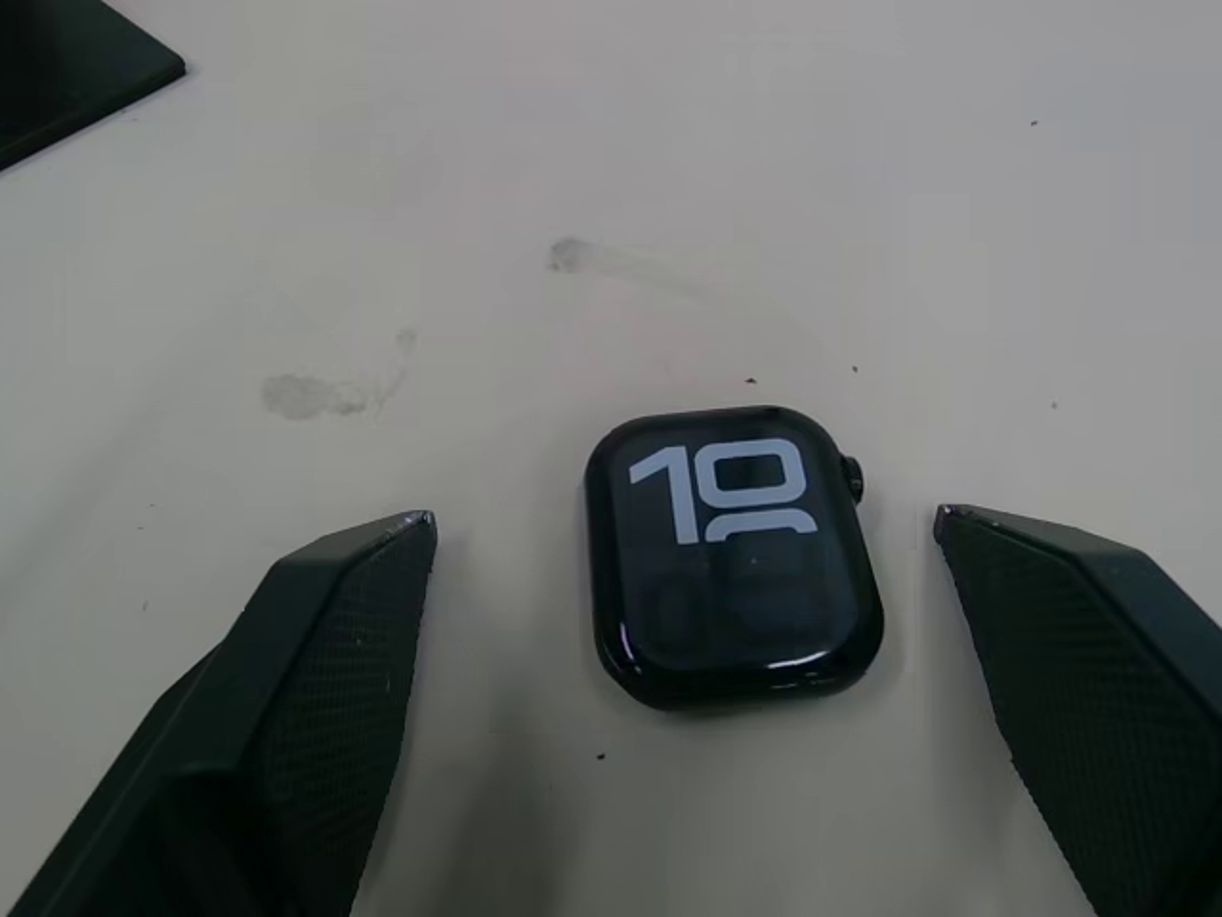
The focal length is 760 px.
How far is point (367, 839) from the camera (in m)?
0.080
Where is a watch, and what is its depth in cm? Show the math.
Pixel: (736, 554)
Edges: (715, 409), (747, 699)
Size in the image = √((747 − 715)² + (699 − 409)²) = 292 px
True size ≈ 3.9 cm
Distance from the camera = focal length × true size / size in the image = 760 × 3.9 / 292 = 10.2 cm
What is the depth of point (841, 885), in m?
0.081
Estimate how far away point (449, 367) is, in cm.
12.2
